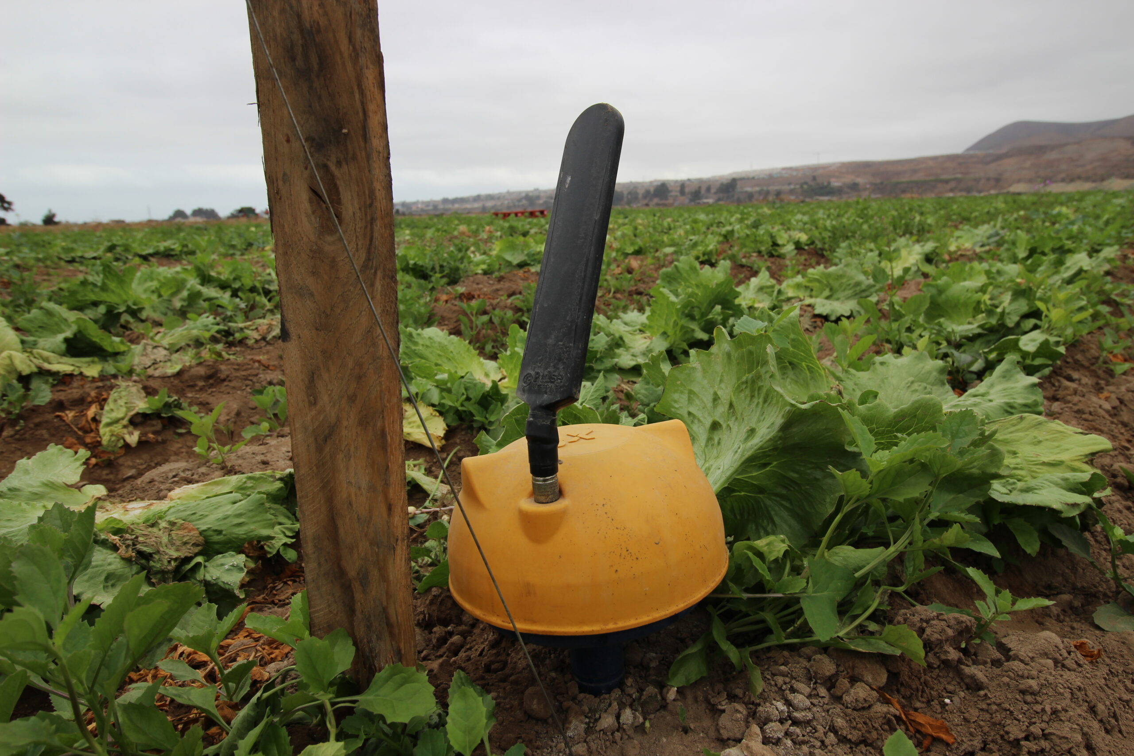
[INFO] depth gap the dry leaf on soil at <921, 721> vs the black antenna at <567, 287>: 9 cm
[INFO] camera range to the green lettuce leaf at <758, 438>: 57 cm
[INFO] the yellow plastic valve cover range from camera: 42 cm
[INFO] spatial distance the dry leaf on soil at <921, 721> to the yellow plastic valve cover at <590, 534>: 27 cm
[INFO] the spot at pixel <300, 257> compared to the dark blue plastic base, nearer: the spot at pixel <300, 257>
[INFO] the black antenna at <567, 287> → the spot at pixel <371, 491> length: 17 cm
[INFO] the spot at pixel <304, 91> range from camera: 39 cm
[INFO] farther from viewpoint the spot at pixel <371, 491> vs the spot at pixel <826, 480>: the spot at pixel <826, 480>
